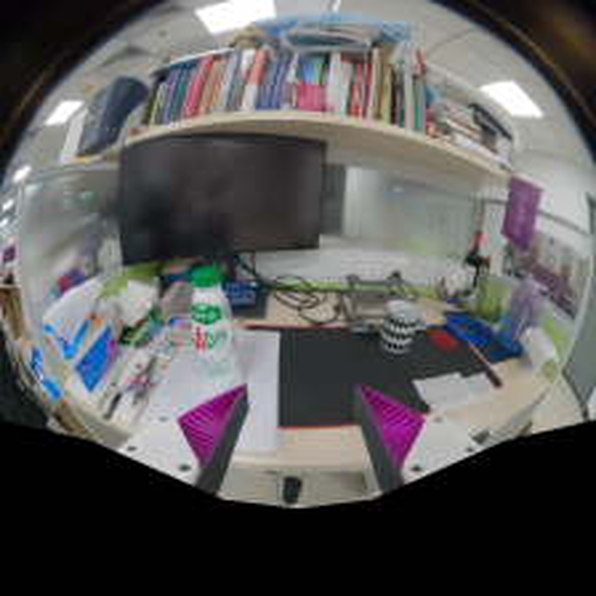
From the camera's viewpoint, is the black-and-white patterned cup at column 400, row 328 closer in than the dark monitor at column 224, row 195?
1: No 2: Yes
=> 2
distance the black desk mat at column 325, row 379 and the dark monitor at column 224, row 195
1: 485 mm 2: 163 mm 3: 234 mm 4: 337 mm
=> 1
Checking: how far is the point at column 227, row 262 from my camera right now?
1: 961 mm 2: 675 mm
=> 2
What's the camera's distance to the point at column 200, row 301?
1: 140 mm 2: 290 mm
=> 2
